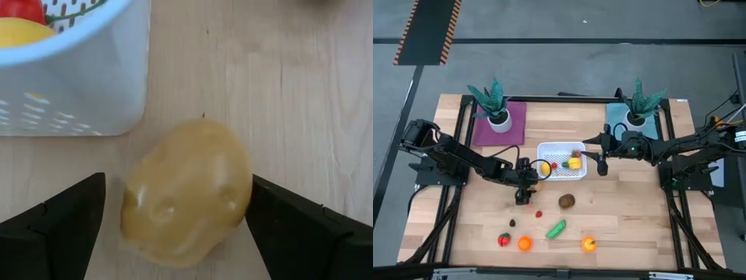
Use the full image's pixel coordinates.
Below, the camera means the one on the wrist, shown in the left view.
Q1. In 3D, how far are the fingertips from the tan potato at 185,190 in inches? Leave out the unit.
A1. 1.0

